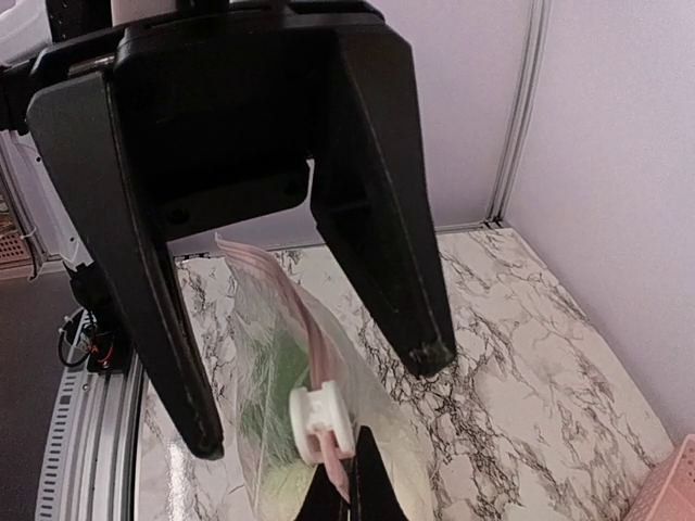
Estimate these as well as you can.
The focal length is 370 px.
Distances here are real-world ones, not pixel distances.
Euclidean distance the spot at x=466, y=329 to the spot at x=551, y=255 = 28 cm.
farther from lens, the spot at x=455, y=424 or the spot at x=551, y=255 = The spot at x=551, y=255.
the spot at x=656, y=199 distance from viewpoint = 40 cm.
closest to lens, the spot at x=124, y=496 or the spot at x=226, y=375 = The spot at x=124, y=496.
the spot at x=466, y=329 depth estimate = 53 cm.
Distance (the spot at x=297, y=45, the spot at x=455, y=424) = 45 cm.
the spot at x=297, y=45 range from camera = 8 cm.
